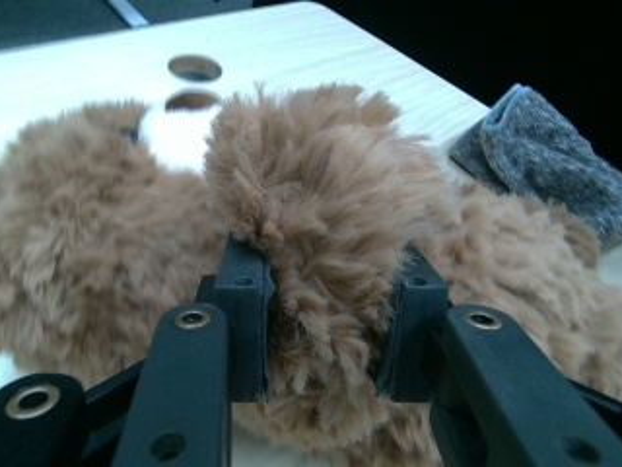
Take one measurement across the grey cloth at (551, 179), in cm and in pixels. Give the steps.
Actual span ≈ 12.9 cm
Edges: (486, 117), (618, 243)
Apparent span = √((618 − 486)² + (243 − 117)²) = 182 px
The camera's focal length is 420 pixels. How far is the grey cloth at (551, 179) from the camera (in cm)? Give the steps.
Distance from the camera = focal length × actual span / apparent span = 420 × 12.9 / 182 = 29.8 cm
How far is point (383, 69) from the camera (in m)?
0.461
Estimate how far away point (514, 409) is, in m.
0.051
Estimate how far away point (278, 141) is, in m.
0.094
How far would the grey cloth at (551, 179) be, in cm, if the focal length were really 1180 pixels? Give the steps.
Distance from the camera = focal length × actual span / apparent span = 1180 × 12.9 / 182 = 83.6 cm
